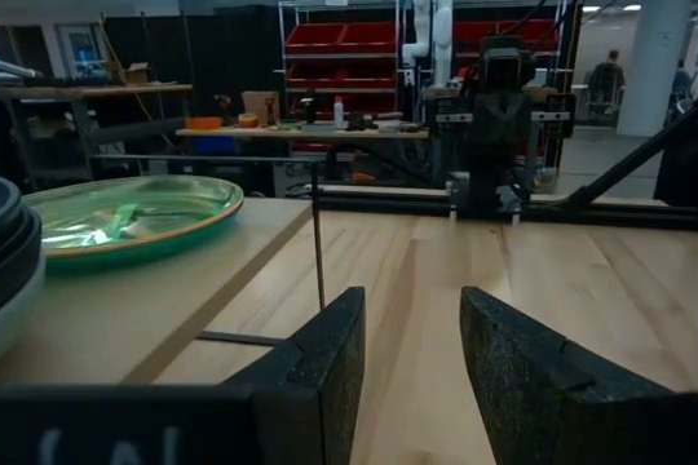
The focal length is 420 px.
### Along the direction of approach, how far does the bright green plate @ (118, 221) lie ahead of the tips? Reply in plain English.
The bright green plate is 16.8 cm ahead.

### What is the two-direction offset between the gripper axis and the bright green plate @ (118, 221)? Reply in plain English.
Move the gripper 18.7 cm to the left and 3.0 cm down.

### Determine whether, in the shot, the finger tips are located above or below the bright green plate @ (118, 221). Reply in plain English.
The finger tips appear below the bright green plate @ (118, 221) in the shot.

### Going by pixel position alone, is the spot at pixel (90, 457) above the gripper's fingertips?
No.

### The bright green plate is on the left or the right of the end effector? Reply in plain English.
left

